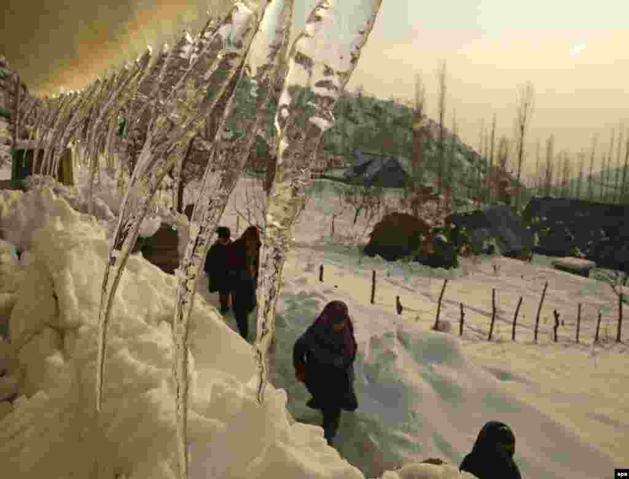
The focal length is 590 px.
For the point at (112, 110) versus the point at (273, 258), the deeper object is the point at (112, 110).
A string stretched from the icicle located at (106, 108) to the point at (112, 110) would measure 0.04 m.
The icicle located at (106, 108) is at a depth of 2.77 m.
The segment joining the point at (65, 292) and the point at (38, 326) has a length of 0.24 m.
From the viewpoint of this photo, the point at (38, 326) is 3.06 m away.
